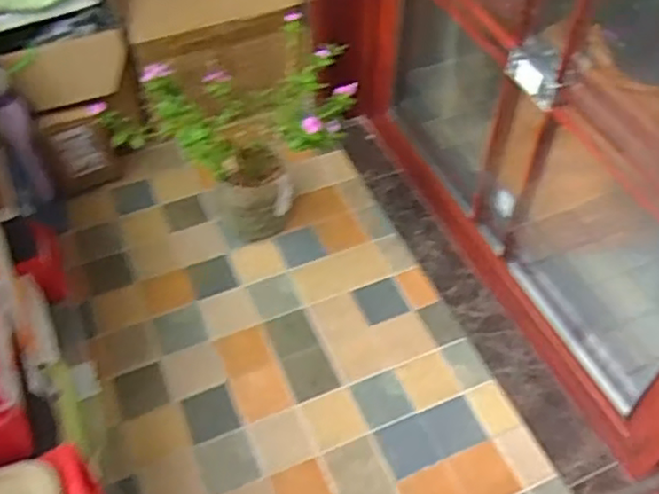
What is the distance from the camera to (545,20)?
1.45 metres

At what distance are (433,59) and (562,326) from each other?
32.79 inches

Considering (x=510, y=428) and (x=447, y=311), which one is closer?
(x=510, y=428)

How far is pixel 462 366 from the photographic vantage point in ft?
4.31

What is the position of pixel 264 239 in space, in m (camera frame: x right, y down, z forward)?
(-0.146, -0.016, 1.528)

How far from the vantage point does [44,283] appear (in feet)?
4.49

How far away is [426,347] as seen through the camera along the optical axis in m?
1.35

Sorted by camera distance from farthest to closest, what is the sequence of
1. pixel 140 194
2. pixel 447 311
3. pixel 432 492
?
pixel 140 194 → pixel 447 311 → pixel 432 492

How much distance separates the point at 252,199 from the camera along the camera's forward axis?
140.6cm

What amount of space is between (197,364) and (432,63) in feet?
3.40

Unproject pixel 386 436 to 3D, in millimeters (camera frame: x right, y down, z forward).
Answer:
(103, 343, 1230)

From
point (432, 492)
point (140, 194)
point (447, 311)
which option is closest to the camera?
point (432, 492)

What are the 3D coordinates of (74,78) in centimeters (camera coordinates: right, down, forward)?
(-58.2, -38.4, 154.6)

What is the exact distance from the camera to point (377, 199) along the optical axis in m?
1.60

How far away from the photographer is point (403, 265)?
147.2 centimetres

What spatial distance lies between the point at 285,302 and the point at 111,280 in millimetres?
388

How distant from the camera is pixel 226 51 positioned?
1600 millimetres

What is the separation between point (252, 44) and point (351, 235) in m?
0.51

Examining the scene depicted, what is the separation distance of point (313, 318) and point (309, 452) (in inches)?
10.93

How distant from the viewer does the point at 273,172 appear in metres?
1.47

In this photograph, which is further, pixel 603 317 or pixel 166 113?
pixel 603 317

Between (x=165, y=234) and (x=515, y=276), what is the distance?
2.522 feet
